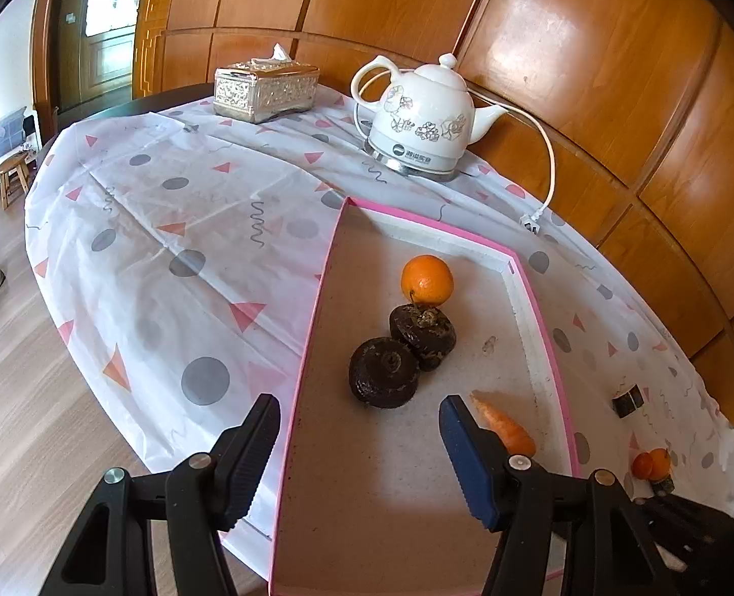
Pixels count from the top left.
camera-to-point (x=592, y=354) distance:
29.5 cm
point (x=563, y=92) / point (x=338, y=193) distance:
42.4 cm
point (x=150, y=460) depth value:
14.2 cm
